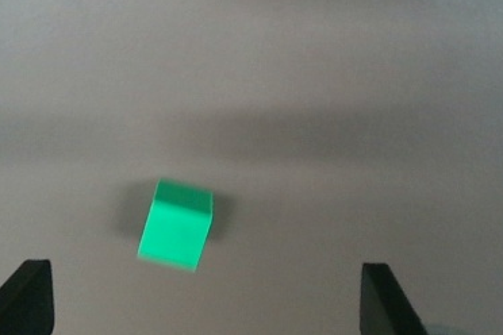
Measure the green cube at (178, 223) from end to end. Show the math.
Physical span ~ 4.6 cm
Endpoints: (167, 264), (188, 187)
Span in pixels = sqrt((188 - 167)**2 + (264 - 187)**2) = 80 px
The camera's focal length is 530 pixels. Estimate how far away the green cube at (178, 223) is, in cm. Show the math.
Distance = focal length * physical span / span in pixels = 530 * 4.6 / 80 = 30.5 cm
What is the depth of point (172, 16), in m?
0.298
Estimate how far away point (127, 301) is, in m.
0.338
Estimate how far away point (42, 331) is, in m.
0.143
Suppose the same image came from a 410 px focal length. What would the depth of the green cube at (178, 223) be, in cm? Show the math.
Distance = focal length * physical span / span in pixels = 410 * 4.6 / 80 = 23.6 cm
